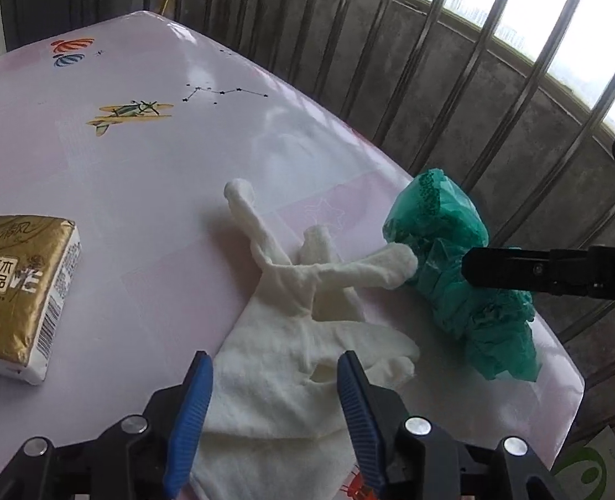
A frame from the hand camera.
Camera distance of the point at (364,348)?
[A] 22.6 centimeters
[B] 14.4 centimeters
B
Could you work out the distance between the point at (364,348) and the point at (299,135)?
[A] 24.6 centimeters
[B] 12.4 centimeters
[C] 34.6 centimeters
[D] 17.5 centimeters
D
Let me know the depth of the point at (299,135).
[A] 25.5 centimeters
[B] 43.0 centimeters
A
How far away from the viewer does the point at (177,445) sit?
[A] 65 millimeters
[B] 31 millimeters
A
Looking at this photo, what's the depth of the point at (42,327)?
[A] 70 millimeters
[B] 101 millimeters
B
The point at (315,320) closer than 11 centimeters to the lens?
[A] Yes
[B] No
B
